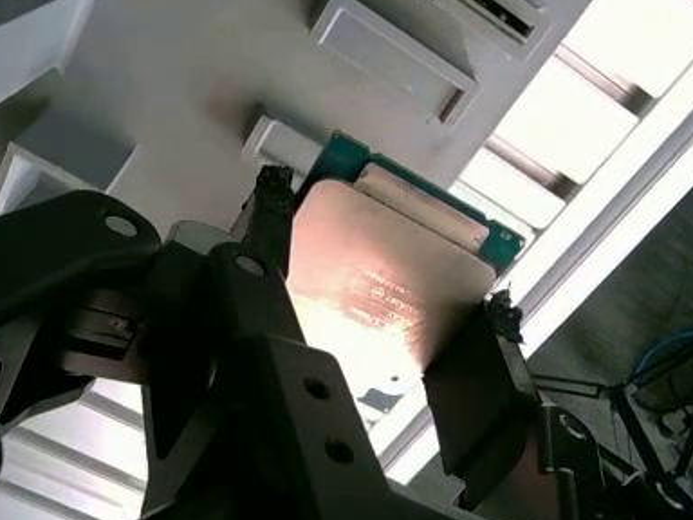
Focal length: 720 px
Input: between the spot at (475, 11) and the spot at (663, 130) which is further from camera
Output: The spot at (663, 130).
Input: Is the spot at (44, 499) nearer to the camera than the spot at (284, 83), or the other way round?
Output: The spot at (284, 83).
Input: Taking 0.2 m as the threshold, is the spot at (266, 40) beyond it from the camera? Reply YES or NO.
Output: YES.
Input: Straight-line distance, the spot at (44, 499) to the spot at (475, 11)?
Output: 0.316 m.
